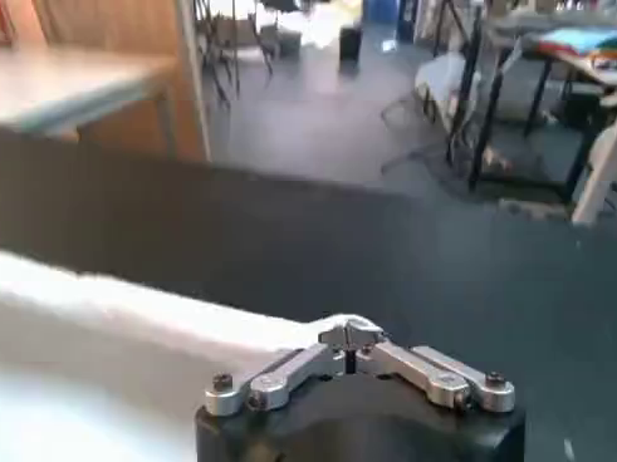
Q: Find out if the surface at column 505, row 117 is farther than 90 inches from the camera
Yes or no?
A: yes
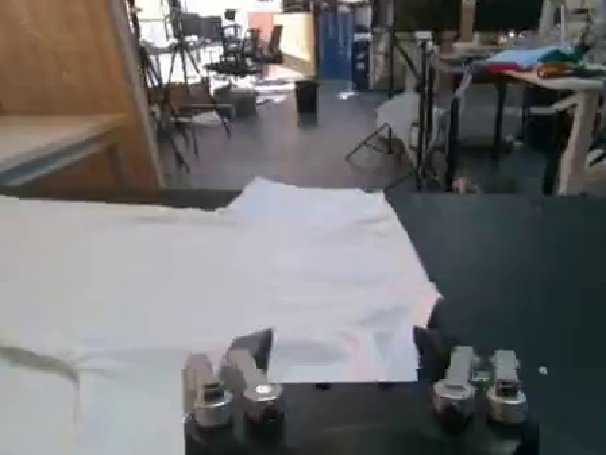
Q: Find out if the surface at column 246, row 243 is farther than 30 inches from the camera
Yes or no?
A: no
